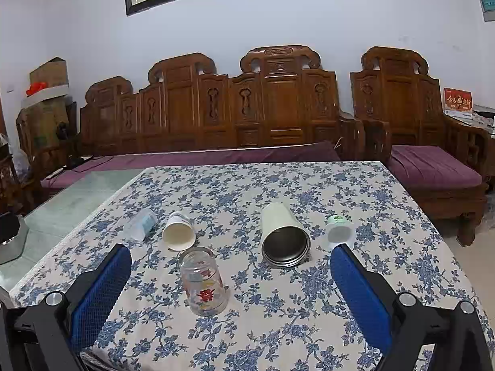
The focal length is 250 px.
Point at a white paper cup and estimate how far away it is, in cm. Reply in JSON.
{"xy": [179, 236], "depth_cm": 52.1}
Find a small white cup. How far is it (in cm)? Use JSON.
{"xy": [339, 231], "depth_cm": 44.7}
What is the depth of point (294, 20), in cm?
134.6
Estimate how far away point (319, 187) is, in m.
0.724
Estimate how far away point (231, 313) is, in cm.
35.6
